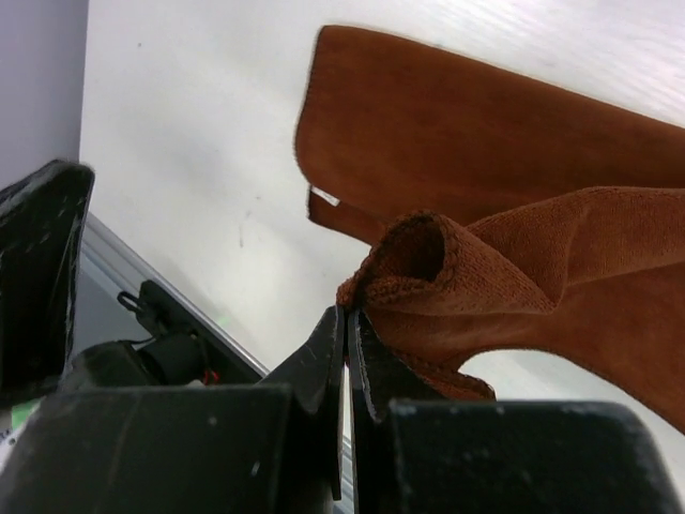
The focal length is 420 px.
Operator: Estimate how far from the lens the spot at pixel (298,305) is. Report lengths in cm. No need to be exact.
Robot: Roughly 41 cm.
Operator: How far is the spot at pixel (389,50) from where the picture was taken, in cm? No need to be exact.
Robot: Roughly 29 cm.
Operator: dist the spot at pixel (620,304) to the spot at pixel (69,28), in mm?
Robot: Roughly 580 mm.
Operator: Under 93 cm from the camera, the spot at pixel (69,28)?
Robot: Yes.
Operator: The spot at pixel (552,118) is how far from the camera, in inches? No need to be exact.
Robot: Roughly 10 in.
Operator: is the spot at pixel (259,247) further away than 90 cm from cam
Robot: No.
